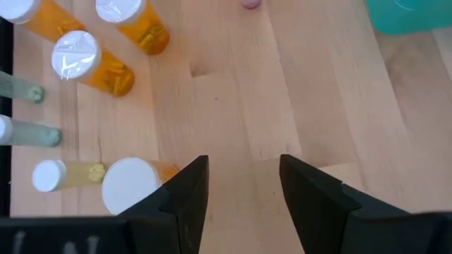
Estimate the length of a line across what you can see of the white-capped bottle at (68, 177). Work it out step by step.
Physical span ≈ 2.3 cm
Edge pixels: (68, 161), (68, 188)
Apparent span = 188 - 161 = 27 px
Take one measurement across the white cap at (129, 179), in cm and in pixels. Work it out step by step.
Physical span ≈ 4.3 cm
Edge pixels: (102, 198), (150, 166)
Apparent span = √((150 - 102)² + (198 - 166)²) = 58 px
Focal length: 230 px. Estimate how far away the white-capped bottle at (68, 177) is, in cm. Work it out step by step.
Distance from the camera = focal length × physical span / apparent span = 230 × 2.3 / 27 = 19.6 cm
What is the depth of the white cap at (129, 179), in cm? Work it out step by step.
Distance from the camera = focal length × physical span / apparent span = 230 × 4.3 / 58 = 17.1 cm
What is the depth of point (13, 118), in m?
0.277
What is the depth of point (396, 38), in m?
0.217
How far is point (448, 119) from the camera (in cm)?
19.9
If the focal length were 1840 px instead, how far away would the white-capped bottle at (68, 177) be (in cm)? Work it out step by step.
Distance from the camera = focal length × physical span / apparent span = 1840 × 2.3 / 27 = 156.7 cm
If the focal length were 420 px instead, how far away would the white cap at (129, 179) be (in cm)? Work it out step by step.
Distance from the camera = focal length × physical span / apparent span = 420 × 4.3 / 58 = 31.1 cm
